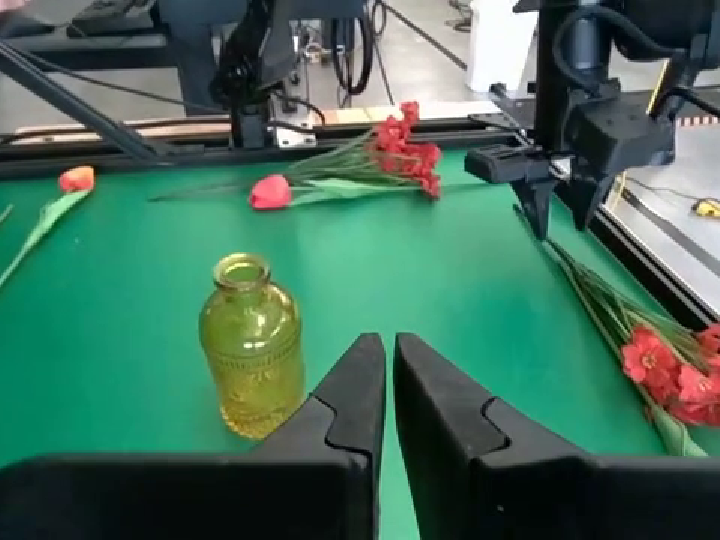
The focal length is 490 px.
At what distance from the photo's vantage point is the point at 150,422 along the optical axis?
34.3 cm

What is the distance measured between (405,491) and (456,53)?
4.290m

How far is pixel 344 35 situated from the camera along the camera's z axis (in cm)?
141.5

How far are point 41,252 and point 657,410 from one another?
22.75 inches

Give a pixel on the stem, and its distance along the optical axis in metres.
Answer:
[569, 263], 0.494 metres

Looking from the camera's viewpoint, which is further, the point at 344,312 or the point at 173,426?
the point at 344,312

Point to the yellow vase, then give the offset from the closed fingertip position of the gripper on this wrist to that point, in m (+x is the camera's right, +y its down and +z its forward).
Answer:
(249, 344), offset (-0.072, 0.025, 0.177)

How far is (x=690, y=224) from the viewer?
86.40 inches

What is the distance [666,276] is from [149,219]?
0.540 m

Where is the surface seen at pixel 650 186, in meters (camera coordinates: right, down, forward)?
(1.441, -0.414, 2.454)

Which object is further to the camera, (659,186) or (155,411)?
(659,186)

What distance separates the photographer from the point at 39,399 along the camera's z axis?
35.4 cm

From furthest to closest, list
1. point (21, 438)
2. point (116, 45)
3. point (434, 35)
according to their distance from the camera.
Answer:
point (434, 35)
point (116, 45)
point (21, 438)

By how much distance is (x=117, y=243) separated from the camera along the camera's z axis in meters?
0.509

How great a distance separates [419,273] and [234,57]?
1.125 ft

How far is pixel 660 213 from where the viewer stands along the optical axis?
225.9 cm

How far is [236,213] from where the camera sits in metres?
0.561

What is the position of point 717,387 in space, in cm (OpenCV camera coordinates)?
(23.8, 7.9, 32.9)

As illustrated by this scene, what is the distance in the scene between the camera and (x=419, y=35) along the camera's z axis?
4.446 m
